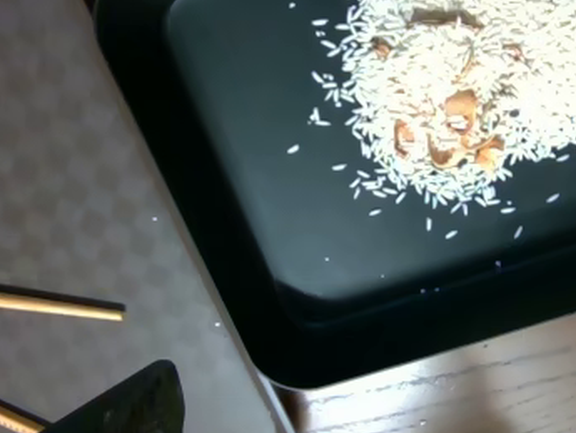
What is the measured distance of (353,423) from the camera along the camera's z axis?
11.72 inches

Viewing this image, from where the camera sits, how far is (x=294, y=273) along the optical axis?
0.895ft

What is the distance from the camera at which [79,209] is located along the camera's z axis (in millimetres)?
283

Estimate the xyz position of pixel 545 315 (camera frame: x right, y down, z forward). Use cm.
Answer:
(10.8, 4.2, 21.4)

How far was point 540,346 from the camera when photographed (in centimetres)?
26.3

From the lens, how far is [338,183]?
0.833 ft

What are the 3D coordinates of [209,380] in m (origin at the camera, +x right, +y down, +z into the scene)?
(-0.040, 0.087, 0.301)

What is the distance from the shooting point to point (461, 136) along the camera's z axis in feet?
0.751

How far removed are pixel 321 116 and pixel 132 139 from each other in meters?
0.089

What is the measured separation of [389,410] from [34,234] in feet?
0.668

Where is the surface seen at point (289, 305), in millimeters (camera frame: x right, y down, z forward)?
(2, 45, 278)

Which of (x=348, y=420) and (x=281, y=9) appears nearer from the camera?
(x=281, y=9)

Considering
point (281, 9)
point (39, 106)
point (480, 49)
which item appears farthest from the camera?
point (39, 106)

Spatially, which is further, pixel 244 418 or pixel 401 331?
pixel 244 418

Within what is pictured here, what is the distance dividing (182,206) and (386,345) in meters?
0.110

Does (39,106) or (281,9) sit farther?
(39,106)

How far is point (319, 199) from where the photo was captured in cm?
25.8

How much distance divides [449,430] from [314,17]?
8.84 inches

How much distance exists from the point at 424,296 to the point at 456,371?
0.163ft

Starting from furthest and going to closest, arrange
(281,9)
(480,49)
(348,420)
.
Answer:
1. (348,420)
2. (281,9)
3. (480,49)

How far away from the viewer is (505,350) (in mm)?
268

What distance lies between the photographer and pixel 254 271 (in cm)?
26.9
